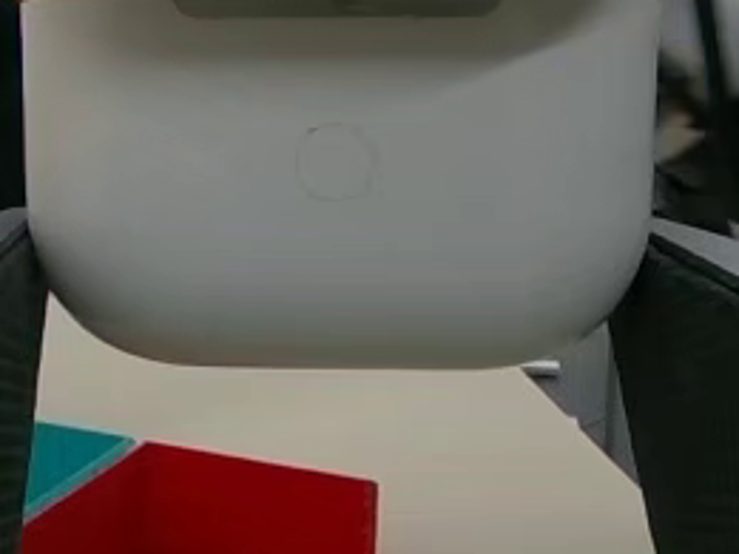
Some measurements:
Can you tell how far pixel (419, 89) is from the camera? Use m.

0.086 m

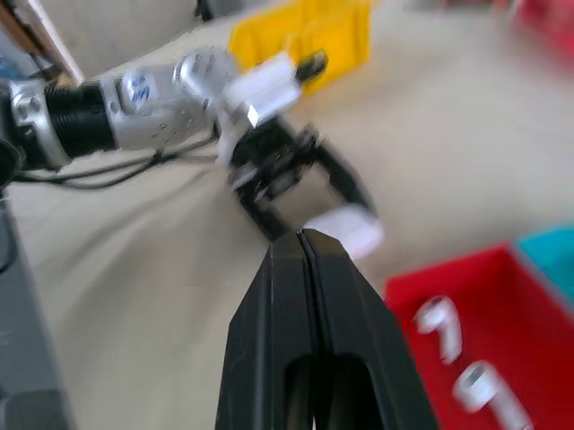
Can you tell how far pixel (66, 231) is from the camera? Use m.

0.348 m

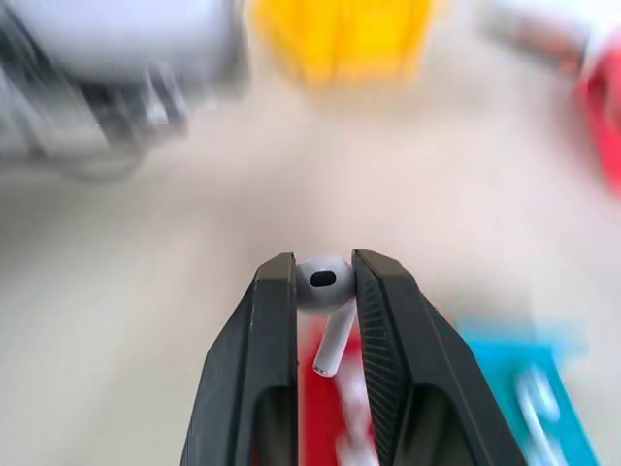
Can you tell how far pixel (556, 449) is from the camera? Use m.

0.187 m

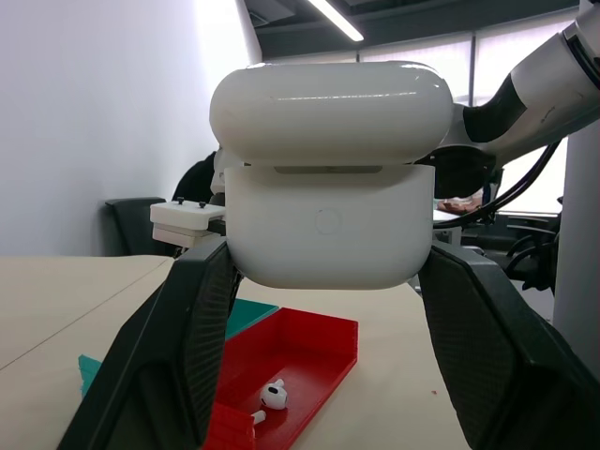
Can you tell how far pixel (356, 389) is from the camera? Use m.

0.296 m

